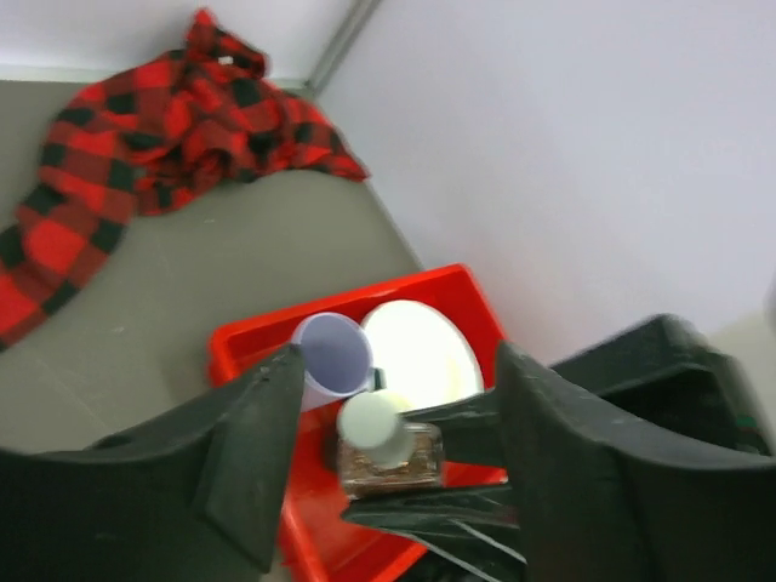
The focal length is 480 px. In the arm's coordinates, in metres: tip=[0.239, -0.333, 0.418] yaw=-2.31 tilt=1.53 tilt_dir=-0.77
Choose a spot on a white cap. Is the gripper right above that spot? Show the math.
White cap: at (370, 423)
Going straight down, the gripper lands at: (134, 539)
Offset right in the picture ≈ -0.008 m, after correcting for the viewing angle (in raw pixels, the point is right of the landing spot)
Offset up in the picture ≈ -0.024 m, after correcting for the viewing angle (in raw pixels, the point is above the landing spot)
Picture right, in the arm's axes = (cos(yaw), sin(yaw)) = (cos(-2.31), sin(-2.31)) = (-0.674, -0.739)
Picture up, in the arm's axes = (-sin(yaw), cos(yaw)) = (0.739, -0.674)
Move = offset right × picture right + offset up × picture up = -0.008 × (-0.674, -0.739) + (-0.024) × (0.739, -0.674) = (-0.012, 0.022) m
New position = tip + move = (0.239, -0.333) + (-0.012, 0.022) = (0.227, -0.311) m
Length of the move = √((-0.012)² + 0.022²) = 0.025 m
Lined up (within 0.02 m)? 0.025 ≥ 0.02, so no
